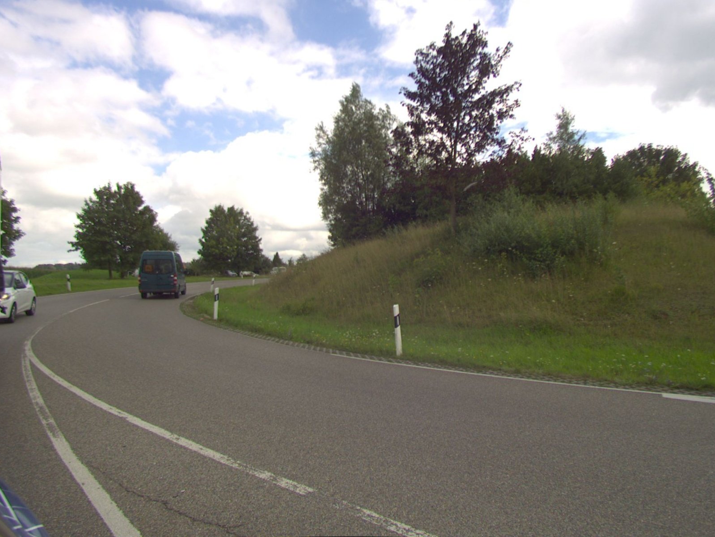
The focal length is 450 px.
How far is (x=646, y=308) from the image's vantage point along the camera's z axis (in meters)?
11.4

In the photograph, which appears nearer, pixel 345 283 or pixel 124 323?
pixel 124 323

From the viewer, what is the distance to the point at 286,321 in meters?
15.2

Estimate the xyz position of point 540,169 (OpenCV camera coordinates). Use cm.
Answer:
(1018, -533, 2489)

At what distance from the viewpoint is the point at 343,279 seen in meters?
18.6

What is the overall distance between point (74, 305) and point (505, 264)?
18542 mm

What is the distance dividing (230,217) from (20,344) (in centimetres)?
6131

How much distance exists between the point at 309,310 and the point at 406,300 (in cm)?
407

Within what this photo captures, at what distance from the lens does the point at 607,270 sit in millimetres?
13069

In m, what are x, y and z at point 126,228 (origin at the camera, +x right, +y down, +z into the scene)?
(-25.25, -4.22, 48.38)

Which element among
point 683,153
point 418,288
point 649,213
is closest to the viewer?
point 418,288

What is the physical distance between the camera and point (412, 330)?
1286cm

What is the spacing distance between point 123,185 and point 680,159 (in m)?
57.8

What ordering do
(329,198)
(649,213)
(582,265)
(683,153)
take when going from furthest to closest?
(683,153), (329,198), (649,213), (582,265)

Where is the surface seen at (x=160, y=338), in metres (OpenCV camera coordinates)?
(-4.84, 1.68, 10.89)

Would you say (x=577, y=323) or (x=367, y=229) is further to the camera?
(x=367, y=229)

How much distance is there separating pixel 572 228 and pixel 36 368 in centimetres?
1384

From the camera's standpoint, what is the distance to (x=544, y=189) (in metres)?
25.9

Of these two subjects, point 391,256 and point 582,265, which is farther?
point 391,256

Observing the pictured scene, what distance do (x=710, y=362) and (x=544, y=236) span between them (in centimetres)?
585

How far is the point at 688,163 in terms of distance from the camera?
38351 mm

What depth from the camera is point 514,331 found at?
11402mm

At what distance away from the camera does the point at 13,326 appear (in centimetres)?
1208
